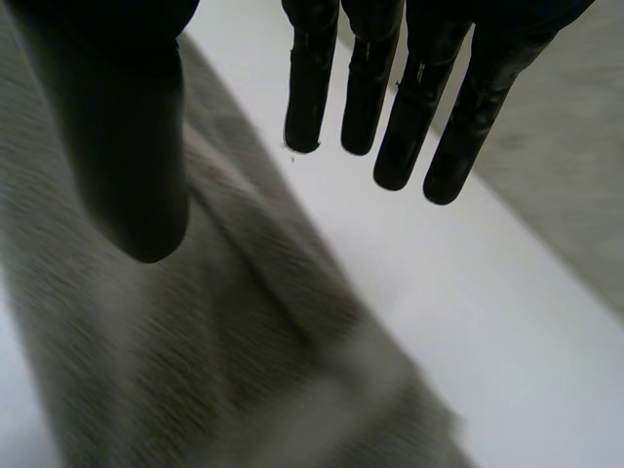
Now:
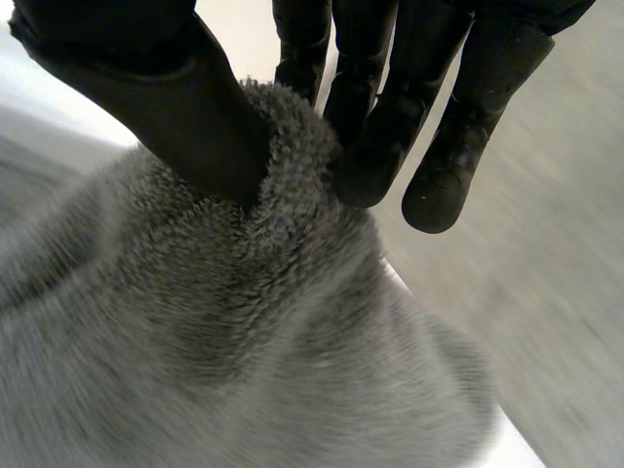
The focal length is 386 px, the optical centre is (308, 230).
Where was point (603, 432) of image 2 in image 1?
[534, 145]
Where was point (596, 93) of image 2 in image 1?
out of view
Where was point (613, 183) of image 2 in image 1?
out of view
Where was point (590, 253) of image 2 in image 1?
out of view
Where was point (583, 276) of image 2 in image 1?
out of view
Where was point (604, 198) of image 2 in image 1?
out of view
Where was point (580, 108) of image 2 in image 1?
out of view
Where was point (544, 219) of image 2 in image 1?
out of view
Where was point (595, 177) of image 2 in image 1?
out of view
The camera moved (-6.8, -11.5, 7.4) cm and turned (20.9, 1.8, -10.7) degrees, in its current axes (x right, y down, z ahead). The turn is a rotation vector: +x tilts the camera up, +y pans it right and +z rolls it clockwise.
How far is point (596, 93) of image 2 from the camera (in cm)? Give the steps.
Same point in image 1: out of view, so can't triangulate
Depth by eye ≈ 55.7 cm
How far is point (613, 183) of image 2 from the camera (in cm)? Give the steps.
Same point in image 1: out of view, so can't triangulate
Depth by eye ≈ 52.5 cm
